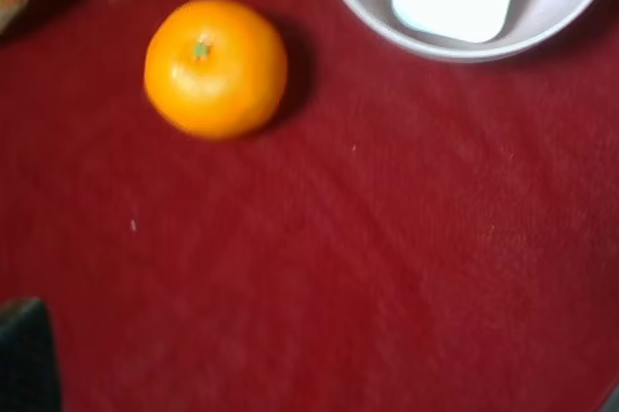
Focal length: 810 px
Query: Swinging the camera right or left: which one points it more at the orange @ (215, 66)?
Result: left
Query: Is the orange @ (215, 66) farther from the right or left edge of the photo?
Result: right
